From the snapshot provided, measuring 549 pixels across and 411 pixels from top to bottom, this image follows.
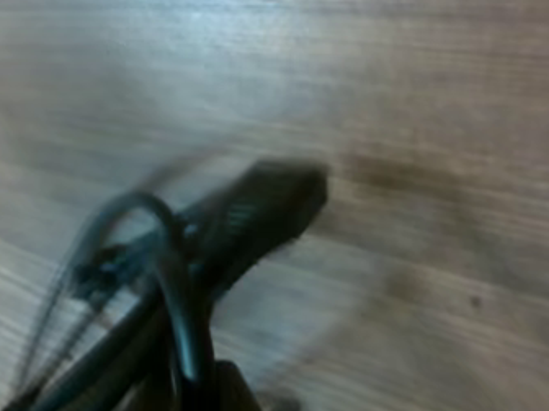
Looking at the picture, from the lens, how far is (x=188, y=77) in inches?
6.75

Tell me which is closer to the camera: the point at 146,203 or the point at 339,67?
the point at 339,67

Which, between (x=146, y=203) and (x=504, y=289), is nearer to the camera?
(x=504, y=289)

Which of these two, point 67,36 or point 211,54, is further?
point 67,36

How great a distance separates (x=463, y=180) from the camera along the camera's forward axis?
147 millimetres

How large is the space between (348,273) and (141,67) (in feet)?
0.319

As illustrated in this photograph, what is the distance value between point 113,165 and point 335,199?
88mm

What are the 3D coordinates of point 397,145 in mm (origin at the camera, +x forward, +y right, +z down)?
(150, 33, -16)

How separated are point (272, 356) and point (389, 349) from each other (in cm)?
4.3

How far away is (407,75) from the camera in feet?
0.471

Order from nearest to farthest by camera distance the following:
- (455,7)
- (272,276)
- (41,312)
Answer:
(455,7), (272,276), (41,312)

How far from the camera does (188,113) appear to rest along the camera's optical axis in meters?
0.176

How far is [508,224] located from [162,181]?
110 mm

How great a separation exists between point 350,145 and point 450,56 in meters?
0.035

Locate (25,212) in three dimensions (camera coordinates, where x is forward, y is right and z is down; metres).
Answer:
(0.229, -0.114, 0.003)

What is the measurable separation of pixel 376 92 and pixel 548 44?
0.040 meters

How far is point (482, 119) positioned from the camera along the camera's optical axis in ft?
0.459

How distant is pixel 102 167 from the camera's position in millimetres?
200

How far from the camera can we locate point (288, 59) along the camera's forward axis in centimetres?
15.5

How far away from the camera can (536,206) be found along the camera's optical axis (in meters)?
0.141

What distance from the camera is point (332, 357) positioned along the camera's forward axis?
18.1cm

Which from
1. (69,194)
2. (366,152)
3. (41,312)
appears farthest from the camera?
(41,312)

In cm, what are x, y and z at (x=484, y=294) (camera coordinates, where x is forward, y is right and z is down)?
(15.3, 5.6, 2.4)
